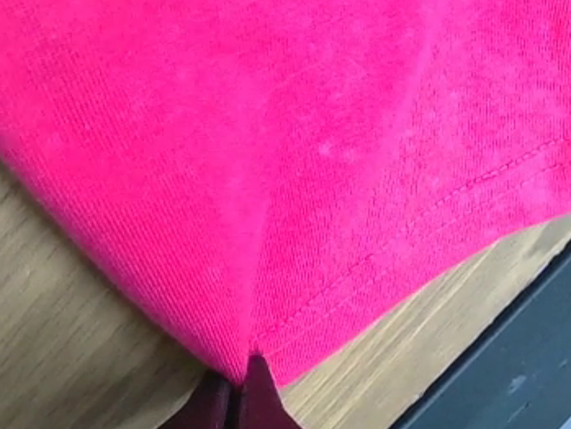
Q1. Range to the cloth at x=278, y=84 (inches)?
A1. 4.8 in

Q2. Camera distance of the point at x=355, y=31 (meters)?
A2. 0.125 m

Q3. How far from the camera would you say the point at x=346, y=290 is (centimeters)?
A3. 15.1 cm

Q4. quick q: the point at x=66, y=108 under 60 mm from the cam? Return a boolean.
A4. false

